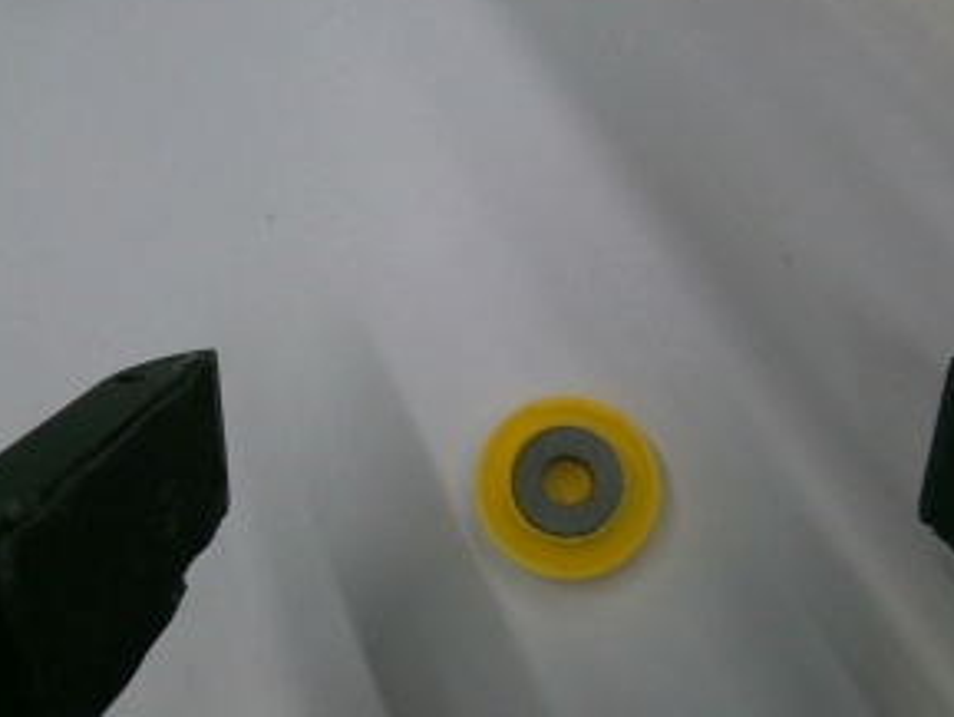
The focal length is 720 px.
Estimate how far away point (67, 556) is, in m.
0.060
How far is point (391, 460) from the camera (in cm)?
12.6
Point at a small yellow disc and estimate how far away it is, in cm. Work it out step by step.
Location: (556, 556)
Edges: (477, 487), (658, 487)
Size in the image = 658 − 477 = 181 px
Actual size ≈ 3.0 cm
Depth = focal length × actual size ÷ size in the image = 720 × 3.0 ÷ 181 = 11.9 cm
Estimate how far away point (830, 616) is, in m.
0.111
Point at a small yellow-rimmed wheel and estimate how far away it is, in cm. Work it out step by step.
Location: (566, 470)
Edges: (477, 487), (658, 487)
Size in the image = 658 − 477 = 181 px
Actual size ≈ 3.0 cm
Depth = focal length × actual size ÷ size in the image = 720 × 3.0 ÷ 181 = 11.9 cm
